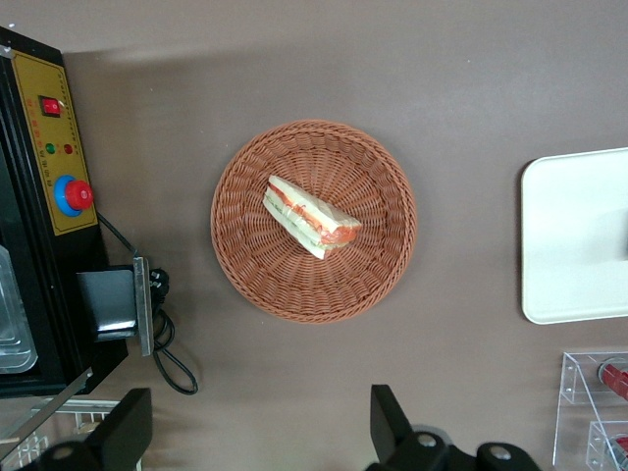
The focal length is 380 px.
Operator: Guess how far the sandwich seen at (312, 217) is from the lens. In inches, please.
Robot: 19.2 in or so.
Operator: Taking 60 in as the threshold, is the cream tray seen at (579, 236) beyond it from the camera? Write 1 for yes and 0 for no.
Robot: 0
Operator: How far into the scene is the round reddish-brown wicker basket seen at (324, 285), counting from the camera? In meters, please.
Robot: Around 0.600 m.
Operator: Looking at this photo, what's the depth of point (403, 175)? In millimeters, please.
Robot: Around 523 mm.
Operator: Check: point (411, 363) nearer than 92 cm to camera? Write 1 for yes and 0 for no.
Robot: 1
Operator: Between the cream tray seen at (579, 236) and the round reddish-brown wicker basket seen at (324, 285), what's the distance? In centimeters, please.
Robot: Approximately 40.2 cm.
